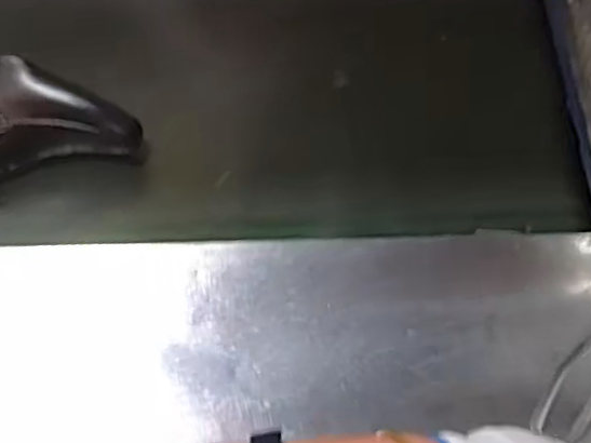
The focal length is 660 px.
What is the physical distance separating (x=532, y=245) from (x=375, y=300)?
16.8 cm

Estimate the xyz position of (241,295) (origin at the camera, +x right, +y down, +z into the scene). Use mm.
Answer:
(-54, 73, 639)

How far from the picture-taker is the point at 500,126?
31.54 inches

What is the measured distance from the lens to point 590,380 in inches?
26.03

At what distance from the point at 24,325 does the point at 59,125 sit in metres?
0.205

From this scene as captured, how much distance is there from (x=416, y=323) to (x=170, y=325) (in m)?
0.238

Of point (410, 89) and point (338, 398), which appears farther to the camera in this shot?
point (410, 89)

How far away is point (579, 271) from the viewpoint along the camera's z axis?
70.8 cm

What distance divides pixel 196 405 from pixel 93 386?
0.102 m

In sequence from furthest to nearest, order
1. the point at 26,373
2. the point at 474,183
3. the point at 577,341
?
the point at 474,183 > the point at 577,341 > the point at 26,373

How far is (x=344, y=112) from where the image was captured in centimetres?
81.2

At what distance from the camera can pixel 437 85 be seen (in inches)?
31.89

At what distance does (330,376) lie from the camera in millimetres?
624

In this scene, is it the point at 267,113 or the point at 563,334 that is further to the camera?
the point at 267,113

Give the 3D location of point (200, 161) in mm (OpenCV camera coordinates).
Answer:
(-120, -71, 830)

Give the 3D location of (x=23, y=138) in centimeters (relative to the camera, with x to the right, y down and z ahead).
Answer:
(-27.6, -8.3, 65.5)

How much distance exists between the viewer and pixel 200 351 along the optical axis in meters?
0.617

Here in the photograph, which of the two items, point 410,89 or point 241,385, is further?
point 410,89

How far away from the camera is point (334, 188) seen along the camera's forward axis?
79.0cm

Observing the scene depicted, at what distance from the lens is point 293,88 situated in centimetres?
83.3

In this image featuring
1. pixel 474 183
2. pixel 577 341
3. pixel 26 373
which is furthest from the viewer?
pixel 474 183

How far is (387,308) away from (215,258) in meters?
0.173

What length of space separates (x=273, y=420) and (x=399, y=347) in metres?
0.141
